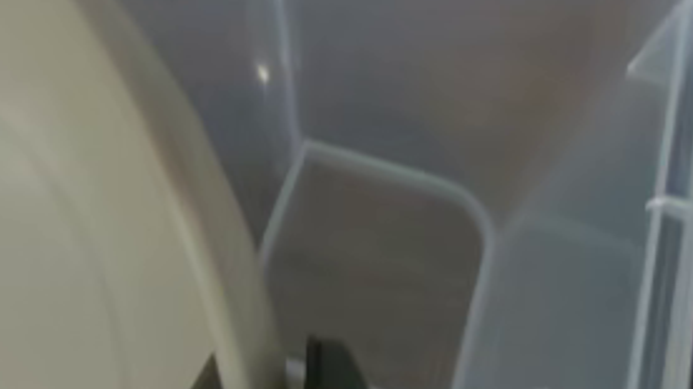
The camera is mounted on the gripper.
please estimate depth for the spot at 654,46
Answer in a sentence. It's 0.174 m away.
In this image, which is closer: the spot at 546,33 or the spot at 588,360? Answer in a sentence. It looks like the spot at 546,33 is nearer.
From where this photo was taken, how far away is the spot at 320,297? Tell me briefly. 0.269 m, roughly.
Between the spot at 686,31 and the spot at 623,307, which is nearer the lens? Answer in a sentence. The spot at 686,31 is nearer the lens.
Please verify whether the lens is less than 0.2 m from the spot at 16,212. yes
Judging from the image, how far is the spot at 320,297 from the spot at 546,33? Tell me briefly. About 0.112 m, straight-line.
